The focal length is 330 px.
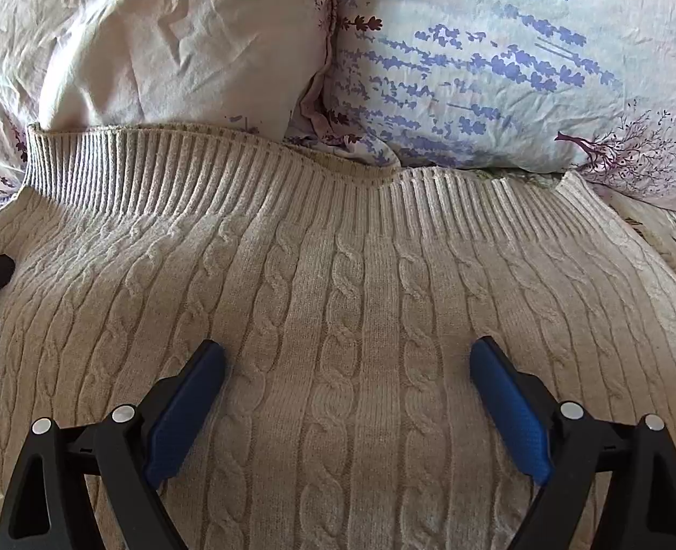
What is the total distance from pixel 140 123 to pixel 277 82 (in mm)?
82

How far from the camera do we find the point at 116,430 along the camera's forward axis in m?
0.060

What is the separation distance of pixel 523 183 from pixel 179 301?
0.209 m

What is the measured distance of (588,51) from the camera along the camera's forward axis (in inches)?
4.25

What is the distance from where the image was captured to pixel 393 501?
0.074 metres

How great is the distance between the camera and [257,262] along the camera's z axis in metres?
0.132

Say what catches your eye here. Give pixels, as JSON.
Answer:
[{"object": "beige cable-knit sweater", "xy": [349, 334]}]

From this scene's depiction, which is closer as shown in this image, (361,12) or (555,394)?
(555,394)

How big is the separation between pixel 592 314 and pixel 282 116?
0.616 ft

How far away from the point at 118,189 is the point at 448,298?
178mm

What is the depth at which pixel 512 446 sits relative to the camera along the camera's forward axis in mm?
73

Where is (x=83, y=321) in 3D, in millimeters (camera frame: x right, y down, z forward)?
(-100, 20, 102)

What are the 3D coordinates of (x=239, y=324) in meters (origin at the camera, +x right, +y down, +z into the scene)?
(-0.035, 0.018, 0.113)

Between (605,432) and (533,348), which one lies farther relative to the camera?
(533,348)

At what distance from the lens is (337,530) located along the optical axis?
6.9cm

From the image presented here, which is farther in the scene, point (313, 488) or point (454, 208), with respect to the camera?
point (454, 208)

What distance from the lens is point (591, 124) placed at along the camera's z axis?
14.3 cm

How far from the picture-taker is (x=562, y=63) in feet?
0.396
